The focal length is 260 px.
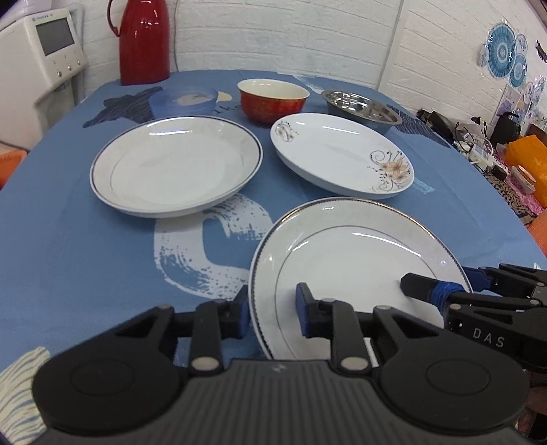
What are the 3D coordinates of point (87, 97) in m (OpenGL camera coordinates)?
(-0.476, 0.317, -0.425)

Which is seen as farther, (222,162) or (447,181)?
(447,181)

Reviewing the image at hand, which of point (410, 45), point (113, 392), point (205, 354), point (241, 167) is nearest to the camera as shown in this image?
point (113, 392)

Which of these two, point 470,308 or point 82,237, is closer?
point 470,308

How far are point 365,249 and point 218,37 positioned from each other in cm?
69.4

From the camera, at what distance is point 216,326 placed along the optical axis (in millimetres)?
80

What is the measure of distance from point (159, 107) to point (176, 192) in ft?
0.506

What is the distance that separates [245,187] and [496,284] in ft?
0.840

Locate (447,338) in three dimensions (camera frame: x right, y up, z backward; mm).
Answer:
(52, -35, -62)

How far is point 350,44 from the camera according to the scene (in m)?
0.637

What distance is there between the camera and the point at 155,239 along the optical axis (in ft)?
0.624

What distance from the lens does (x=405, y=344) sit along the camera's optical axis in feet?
0.212

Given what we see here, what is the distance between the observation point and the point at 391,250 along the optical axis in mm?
203

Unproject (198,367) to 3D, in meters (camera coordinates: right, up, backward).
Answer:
(-0.022, -0.037, -0.058)

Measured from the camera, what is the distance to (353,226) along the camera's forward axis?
21.0cm

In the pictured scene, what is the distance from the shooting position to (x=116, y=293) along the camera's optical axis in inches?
5.95

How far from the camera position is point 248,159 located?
0.253 m

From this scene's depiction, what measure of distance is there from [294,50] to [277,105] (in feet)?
1.585

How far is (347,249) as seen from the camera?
0.651 ft

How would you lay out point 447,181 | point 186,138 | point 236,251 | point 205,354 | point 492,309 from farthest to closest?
point 447,181 > point 186,138 > point 236,251 > point 492,309 > point 205,354

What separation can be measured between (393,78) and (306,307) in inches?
37.18

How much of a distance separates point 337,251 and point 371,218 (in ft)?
0.149

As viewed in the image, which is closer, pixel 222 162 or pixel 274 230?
pixel 274 230
